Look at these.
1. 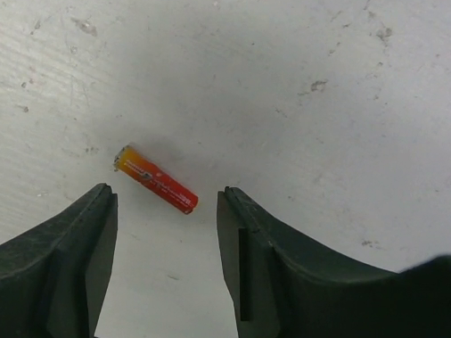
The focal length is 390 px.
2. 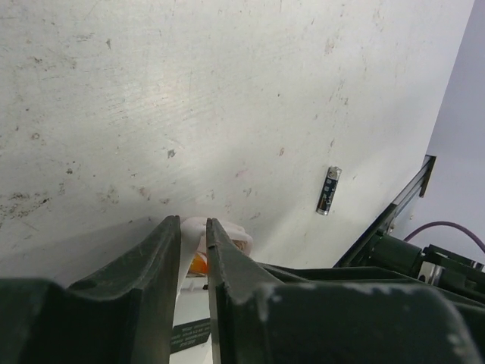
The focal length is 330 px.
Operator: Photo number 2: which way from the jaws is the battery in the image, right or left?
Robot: right
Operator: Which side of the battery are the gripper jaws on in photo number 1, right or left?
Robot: right
